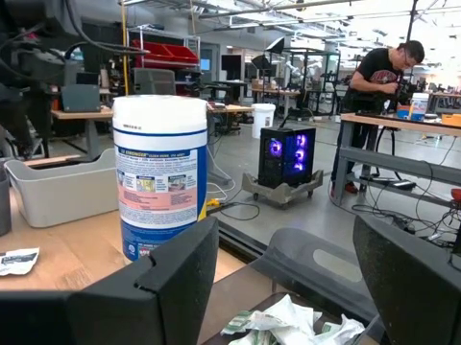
1. Break down the path from the hand to the small white packet seen at x=15, y=262 into its three gripper-frame parts.
0.315 m to the left, then 0.189 m down, then 0.235 m forward.
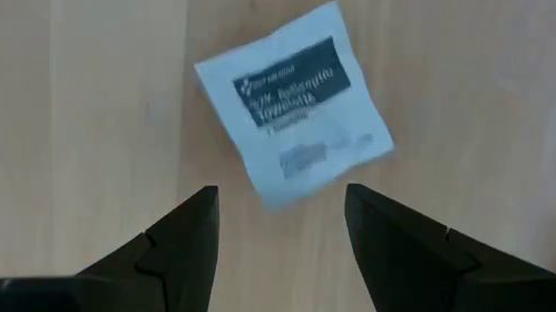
2. Break down the path from the hand to the white packet into its three gripper-frame parts.
0.002 m to the right, then 0.031 m up, then 0.017 m forward.
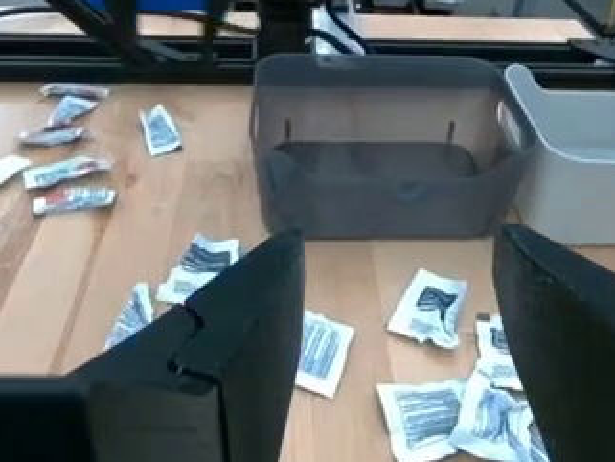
3. Break down the path from the hand to the small white packet seen at x=426, y=311 into its three gripper-frame parts.
0.045 m to the right, then 0.180 m down, then 0.232 m forward.
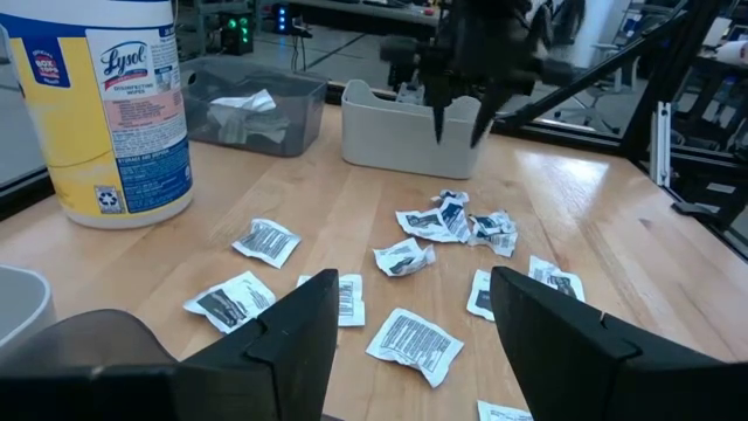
4. Break down the path from the hand to the light grey bin seen at x=27, y=291 into its three gripper-frame parts.
0.165 m to the left, then 0.034 m down, then 0.047 m forward.
